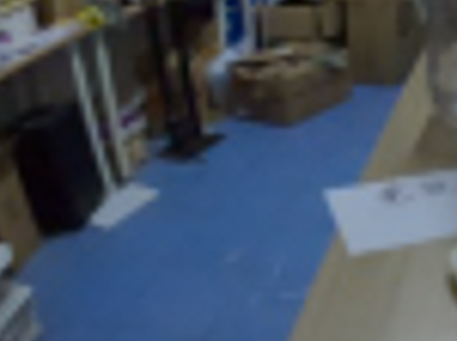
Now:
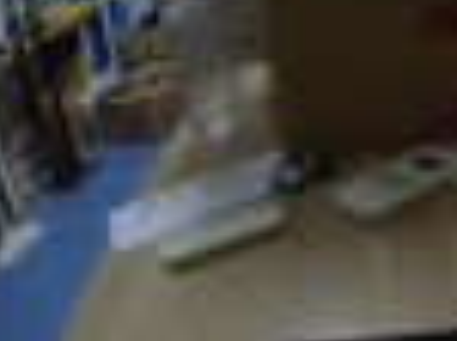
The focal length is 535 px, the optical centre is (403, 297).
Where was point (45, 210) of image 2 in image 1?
[157, 176]
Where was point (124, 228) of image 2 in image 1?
[359, 218]
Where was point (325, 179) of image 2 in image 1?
out of view
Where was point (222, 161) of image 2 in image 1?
out of view
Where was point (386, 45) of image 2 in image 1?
out of view
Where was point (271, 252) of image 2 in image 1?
out of view
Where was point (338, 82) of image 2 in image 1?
out of view
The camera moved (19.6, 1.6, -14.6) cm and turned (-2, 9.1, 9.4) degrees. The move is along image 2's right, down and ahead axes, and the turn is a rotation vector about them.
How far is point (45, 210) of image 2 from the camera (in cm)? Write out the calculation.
In image 1: (157, 176)
Lens distortion: too large to triangulate
Depth by eye ≈ 205.9 cm
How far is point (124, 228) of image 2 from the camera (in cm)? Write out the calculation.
In image 1: (359, 218)
Lens distortion: too large to triangulate
Depth by eye ≈ 50.6 cm
